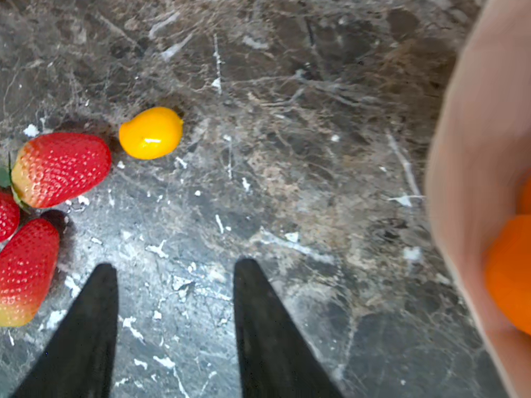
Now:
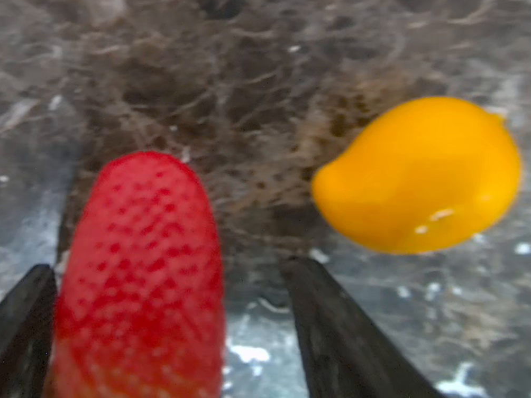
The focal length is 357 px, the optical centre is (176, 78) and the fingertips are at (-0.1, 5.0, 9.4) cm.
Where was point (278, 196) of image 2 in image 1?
[114, 133]
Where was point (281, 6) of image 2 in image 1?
[136, 60]
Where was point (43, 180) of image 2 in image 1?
[33, 92]
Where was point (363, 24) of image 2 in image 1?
[161, 78]
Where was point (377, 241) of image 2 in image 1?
[129, 148]
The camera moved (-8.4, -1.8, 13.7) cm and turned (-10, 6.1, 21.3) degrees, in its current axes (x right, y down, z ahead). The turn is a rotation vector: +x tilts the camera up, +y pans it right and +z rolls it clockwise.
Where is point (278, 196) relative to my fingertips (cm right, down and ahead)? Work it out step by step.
In image 1: (114, 133)
Lens distortion: small
With the camera's turn undone = (114, 133) rotated by (10, -6.1, -21.3) degrees = (89, 98)
Disparity in x = 89 - 278 = -189 px
Pixels from centre = 89 - 176 = -87 px
Depth = (focal length × move right - pixels from centre × move ahead) / disparity = (357 × (-8.4) - (-87) × 13.7) / (-189) = (-2998.8 - (-1191.9)) / (-189) = -1806.9 / (-189) = 9.6 cm
Right of the camera ≈ 2.8 cm
Down from the camera ≈ 3.0 cm
From the fingertips = (right, down, depth) - fingertips = (2.8, 3.0, 9.6) - (-0.1, 5.0, 9.4) = (2.9, -2.0, 0.2) cm
Between the fingers? maybe
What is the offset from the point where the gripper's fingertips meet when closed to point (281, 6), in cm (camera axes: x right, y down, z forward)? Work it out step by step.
In image 1: (136, 60)
Lens distortion: small
With the camera's turn undone = (136, 60) rotated by (10, -6.1, -21.3) degrees = (81, 21)
Disparity in x = 81 - 281 = -200 px
Pixels from centre = 81 - 176 = -95 px
Depth = (focal length × move right - pixels from centre × move ahead) / disparity = (357 × (-8.4) - (-95) × 13.7) / (-200) = (-2998.8 - (-1301.5)) / (-200) = -1697.3 / (-200) = 8.5 cm
Right of the camera = (x - centre x) × depth / focal length = (281 - 176) × 8.5 / 357 = 2.5 cm
Down from the camera = (y - centre y) × depth / focal length = (6 - 78) × 8.5 / 357 = -1.7 cm
From the fingertips = (right, down, depth) - fingertips = (2.5, -1.7, 8.5) - (-0.1, 5.0, 9.4) = (2.6, -6.7, -0.9) cm
Between the fingers? no
